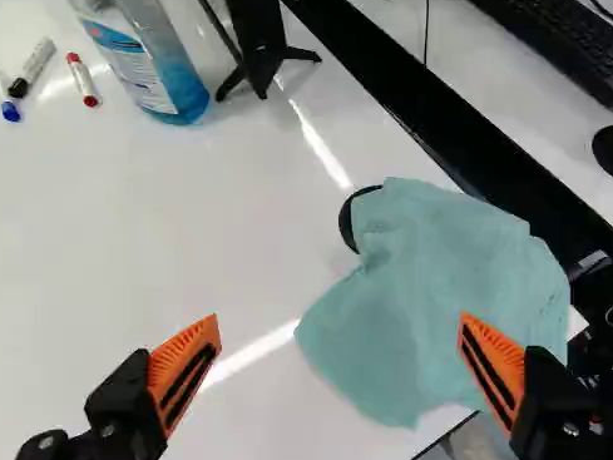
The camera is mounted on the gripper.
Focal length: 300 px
Q1. Which is at less depth: the black stand at (260, 19) or point (549, 45)? Tell me briefly.
A1. The black stand at (260, 19), I think.

Q2. Quick one: depth of point (77, 334)? Answer in meters. Tell me briefly.
A2. 0.293 m or so.

Q3. I'd like the distance from the camera to the white counter at (112, 233). Answer in meters. Tell me briefly.
A3. Approximately 0.344 m.

Q4. From the camera's point of view, is point (389, 433) or point (125, 10) farther away? Answer in a sentence.
A4. That's point (125, 10).

Q5. Which is the more faraway one, point (357, 10) or point (321, 436)? Answer in a sentence.
A5. Point (357, 10) is farther.

Q6. What's the distance from my viewpoint to point (117, 120)? Answer in meters. Answer in a sentence.
A6. I'd say 0.429 m.

